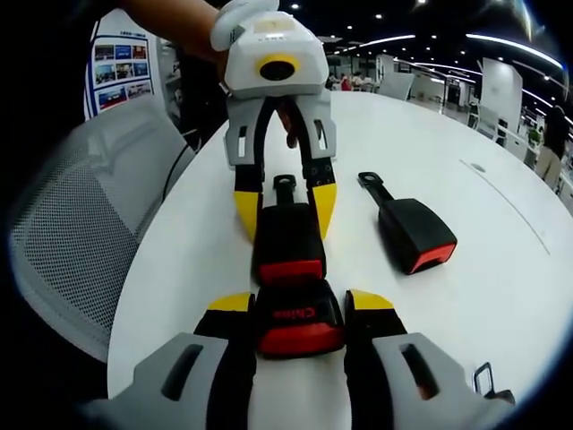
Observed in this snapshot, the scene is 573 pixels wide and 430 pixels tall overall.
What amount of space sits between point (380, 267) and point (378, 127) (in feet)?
1.436

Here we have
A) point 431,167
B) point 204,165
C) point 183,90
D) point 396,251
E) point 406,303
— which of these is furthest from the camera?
point 183,90

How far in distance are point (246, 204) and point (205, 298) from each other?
88mm

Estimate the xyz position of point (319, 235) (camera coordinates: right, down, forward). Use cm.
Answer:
(2.1, 1.9, 14.6)

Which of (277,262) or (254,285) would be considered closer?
(277,262)

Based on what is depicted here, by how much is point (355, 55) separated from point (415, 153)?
6241mm

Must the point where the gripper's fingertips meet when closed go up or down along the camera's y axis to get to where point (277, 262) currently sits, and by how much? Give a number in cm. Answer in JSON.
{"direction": "up", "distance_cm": 2.8}

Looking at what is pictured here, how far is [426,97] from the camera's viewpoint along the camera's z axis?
4022mm

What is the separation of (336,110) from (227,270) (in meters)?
0.683

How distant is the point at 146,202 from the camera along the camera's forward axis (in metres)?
0.261

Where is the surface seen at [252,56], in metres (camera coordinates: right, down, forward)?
(-0.026, -0.097, 0.089)

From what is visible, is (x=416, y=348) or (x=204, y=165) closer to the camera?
(x=416, y=348)

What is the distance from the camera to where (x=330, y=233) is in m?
0.181

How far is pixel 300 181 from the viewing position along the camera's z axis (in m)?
0.256

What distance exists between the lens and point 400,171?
10.55 inches

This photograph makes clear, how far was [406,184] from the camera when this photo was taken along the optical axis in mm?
238

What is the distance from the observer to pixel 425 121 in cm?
55.2

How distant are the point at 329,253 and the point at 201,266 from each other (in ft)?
0.386

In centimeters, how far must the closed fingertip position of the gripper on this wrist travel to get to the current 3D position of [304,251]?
3.5

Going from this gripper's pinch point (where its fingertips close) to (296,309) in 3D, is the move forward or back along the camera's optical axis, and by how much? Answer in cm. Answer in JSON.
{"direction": "back", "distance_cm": 2.9}

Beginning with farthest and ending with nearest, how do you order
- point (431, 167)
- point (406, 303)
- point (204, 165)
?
1. point (204, 165)
2. point (431, 167)
3. point (406, 303)

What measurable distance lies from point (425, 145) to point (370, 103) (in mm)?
592

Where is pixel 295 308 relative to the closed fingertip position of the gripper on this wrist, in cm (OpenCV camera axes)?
(-0.2, -0.7, -2.9)

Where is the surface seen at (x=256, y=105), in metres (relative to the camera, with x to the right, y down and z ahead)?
(-0.030, -0.089, 0.140)

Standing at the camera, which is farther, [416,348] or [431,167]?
[431,167]

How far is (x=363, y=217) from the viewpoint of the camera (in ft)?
0.637

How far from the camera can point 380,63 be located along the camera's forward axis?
3974mm
